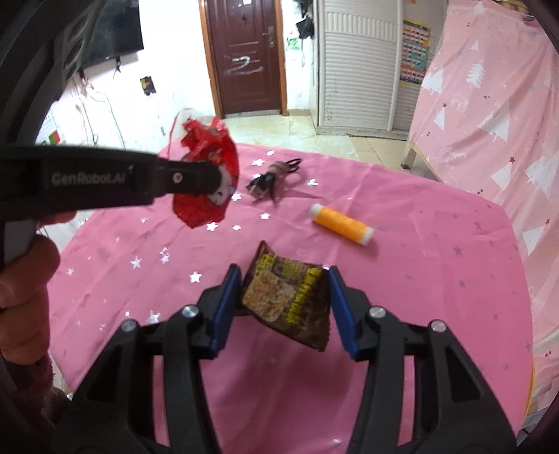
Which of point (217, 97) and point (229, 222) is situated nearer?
point (229, 222)

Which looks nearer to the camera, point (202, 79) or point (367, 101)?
point (367, 101)

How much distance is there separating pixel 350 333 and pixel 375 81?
2.133 m

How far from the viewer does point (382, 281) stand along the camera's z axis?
0.502ft

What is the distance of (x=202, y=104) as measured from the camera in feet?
7.632

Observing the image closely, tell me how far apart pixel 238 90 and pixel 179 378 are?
2.781 m

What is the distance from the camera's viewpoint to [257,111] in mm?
2443

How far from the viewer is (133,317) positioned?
0.133m

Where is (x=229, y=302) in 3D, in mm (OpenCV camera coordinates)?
(-24, 36, 87)

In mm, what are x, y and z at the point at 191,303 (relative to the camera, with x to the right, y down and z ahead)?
(-71, 64, 146)

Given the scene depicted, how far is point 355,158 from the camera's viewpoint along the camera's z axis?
167.7 cm

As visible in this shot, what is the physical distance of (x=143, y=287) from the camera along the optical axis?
15.3cm

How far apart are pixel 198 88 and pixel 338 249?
2799 mm

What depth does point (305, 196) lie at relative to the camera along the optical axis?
223 mm

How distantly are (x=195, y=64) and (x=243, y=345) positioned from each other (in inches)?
111.08

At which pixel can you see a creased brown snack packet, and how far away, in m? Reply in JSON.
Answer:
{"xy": [289, 304], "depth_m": 0.096}

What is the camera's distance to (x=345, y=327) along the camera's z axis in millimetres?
77

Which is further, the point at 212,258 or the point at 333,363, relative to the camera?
the point at 212,258
